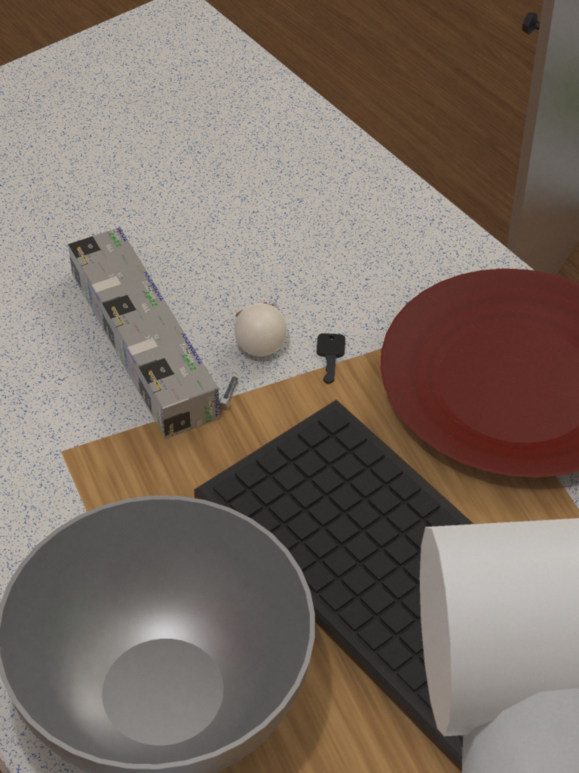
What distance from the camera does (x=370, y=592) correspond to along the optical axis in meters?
1.032

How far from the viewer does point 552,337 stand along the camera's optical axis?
1.199 metres

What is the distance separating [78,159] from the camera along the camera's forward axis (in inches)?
52.69

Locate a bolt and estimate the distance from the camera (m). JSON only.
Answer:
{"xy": [228, 394], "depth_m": 1.158}

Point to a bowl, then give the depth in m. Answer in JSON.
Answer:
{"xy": [156, 636], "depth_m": 1.023}

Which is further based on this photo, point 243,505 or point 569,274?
point 569,274

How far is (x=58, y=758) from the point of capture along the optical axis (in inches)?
38.25

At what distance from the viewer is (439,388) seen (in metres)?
1.165

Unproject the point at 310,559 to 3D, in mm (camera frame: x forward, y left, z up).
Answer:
(1048, -14, -115)

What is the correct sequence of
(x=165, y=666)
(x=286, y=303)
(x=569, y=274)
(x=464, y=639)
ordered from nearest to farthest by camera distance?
(x=464, y=639) → (x=165, y=666) → (x=286, y=303) → (x=569, y=274)

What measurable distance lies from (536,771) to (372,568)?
456mm

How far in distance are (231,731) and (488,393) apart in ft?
1.098

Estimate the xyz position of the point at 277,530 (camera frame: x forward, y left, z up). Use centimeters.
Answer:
(106.4, 0.8, -9.7)

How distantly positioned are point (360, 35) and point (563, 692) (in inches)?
94.93

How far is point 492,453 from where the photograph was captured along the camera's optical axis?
111.5 centimetres

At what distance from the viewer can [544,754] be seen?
0.591 m

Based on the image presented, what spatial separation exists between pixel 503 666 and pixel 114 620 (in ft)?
1.559

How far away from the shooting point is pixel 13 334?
120.5 centimetres

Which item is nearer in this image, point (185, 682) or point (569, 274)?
point (185, 682)
